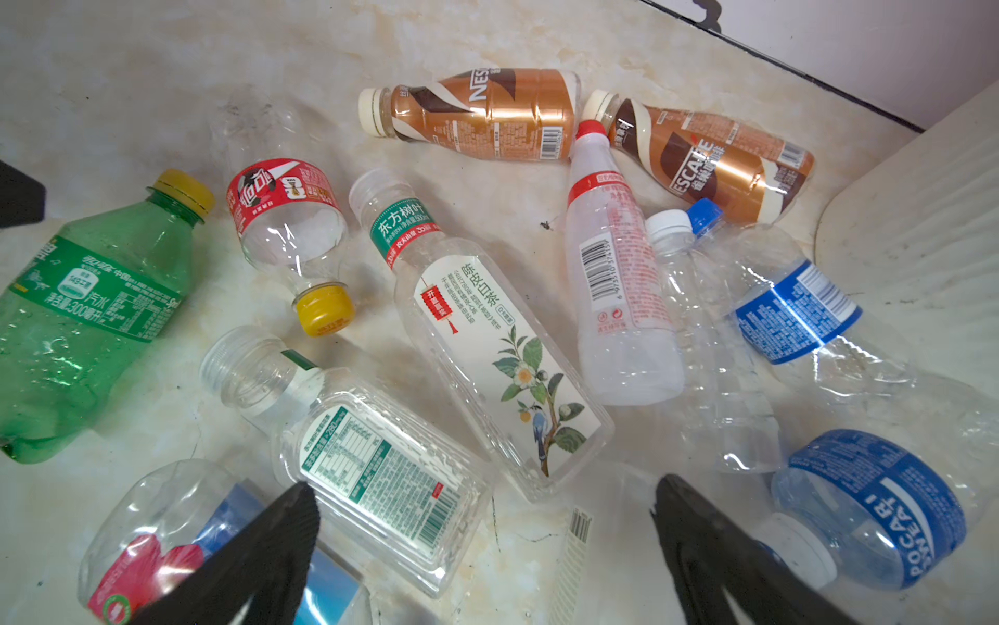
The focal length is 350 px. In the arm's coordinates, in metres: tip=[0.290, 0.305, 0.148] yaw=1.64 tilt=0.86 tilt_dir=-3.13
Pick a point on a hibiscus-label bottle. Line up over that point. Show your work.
Hibiscus-label bottle: at (536, 415)
Going straight down, the gripper lands at: (471, 477)
Offset right in the picture ~ 0.031 m
Offset up in the picture ~ 0.026 m
Picture right, in the arm's axes = (cos(yaw), sin(yaw)) = (cos(1.64), sin(1.64)) = (-0.069, 0.998)
Picture up, in the arm's axes = (-sin(yaw), cos(yaw)) = (-0.998, -0.069)
Move = offset right * picture right + offset up * picture up = 0.031 * (-0.069, 0.998) + 0.026 * (-0.998, -0.069) = (-0.028, 0.029) m
Goal = tip + move = (0.290, 0.305) + (-0.028, 0.029) = (0.262, 0.334) m
Distance to move = sqrt((-0.028)**2 + 0.029**2) = 0.040 m
Lined up to begin with (within 0.02 m)? 0.040 >= 0.02, so no
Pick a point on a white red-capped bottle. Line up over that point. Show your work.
White red-capped bottle: at (629, 352)
Going straight down, the gripper lands at: (471, 477)
Offset right in the picture ~ 0.084 m
Offset up in the picture ~ 0.055 m
Picture right, in the arm's axes = (cos(yaw), sin(yaw)) = (cos(1.64), sin(1.64)) = (-0.069, 0.998)
Picture up, in the arm's axes = (-sin(yaw), cos(yaw)) = (-0.998, -0.069)
Move = offset right * picture right + offset up * picture up = 0.084 * (-0.069, 0.998) + 0.055 * (-0.998, -0.069) = (-0.061, 0.080) m
Goal = tip + move = (0.290, 0.305) + (-0.061, 0.080) = (0.229, 0.385) m
Distance to move = sqrt((-0.061)**2 + 0.080**2) = 0.101 m
Lined up to begin with (within 0.02 m)? 0.101 >= 0.02, so no
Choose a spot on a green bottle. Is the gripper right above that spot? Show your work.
Green bottle: at (91, 300)
Going straight down, the gripper lands at: (471, 477)
Offset right in the picture ~ -0.200 m
Offset up in the picture ~ 0.081 m
Picture right, in the arm's axes = (cos(yaw), sin(yaw)) = (cos(1.64), sin(1.64)) = (-0.069, 0.998)
Picture up, in the arm's axes = (-sin(yaw), cos(yaw)) = (-0.998, -0.069)
Move = offset right * picture right + offset up * picture up = -0.200 * (-0.069, 0.998) + 0.081 * (-0.998, -0.069) = (-0.067, -0.205) m
Goal = tip + move = (0.290, 0.305) + (-0.067, -0.205) = (0.223, 0.100) m
Distance to move = sqrt((-0.067)**2 + (-0.205)**2) = 0.216 m
Lined up (within 0.02 m)? 0.216 >= 0.02, so no
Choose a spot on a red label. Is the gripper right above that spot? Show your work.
Red label: at (276, 183)
Going straight down, the gripper lands at: (471, 477)
Offset right in the picture ~ -0.114 m
Offset up in the picture ~ 0.146 m
Picture right, in the arm's axes = (cos(yaw), sin(yaw)) = (cos(1.64), sin(1.64)) = (-0.069, 0.998)
Picture up, in the arm's axes = (-sin(yaw), cos(yaw)) = (-0.998, -0.069)
Move = offset right * picture right + offset up * picture up = -0.114 * (-0.069, 0.998) + 0.146 * (-0.998, -0.069) = (-0.138, -0.124) m
Goal = tip + move = (0.290, 0.305) + (-0.138, -0.124) = (0.152, 0.181) m
Distance to move = sqrt((-0.138)**2 + (-0.124)**2) = 0.186 m
Lined up (within 0.02 m)? 0.186 >= 0.02, so no
